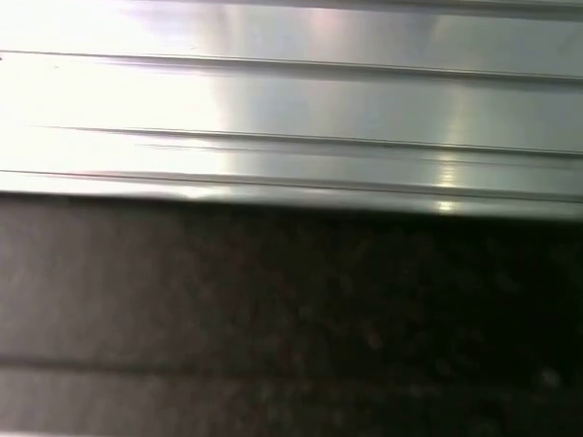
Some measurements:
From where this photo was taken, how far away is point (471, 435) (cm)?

I'd estimate 15.5 centimeters.

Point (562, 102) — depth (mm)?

Roughly 201 millimeters from the viewpoint.

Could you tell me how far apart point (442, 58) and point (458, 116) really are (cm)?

Just about 3.1 centimeters.

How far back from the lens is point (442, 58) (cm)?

The depth is 20.2 centimeters.

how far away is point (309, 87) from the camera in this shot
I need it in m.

Around 0.205 meters.

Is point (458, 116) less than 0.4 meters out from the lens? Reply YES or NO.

YES.

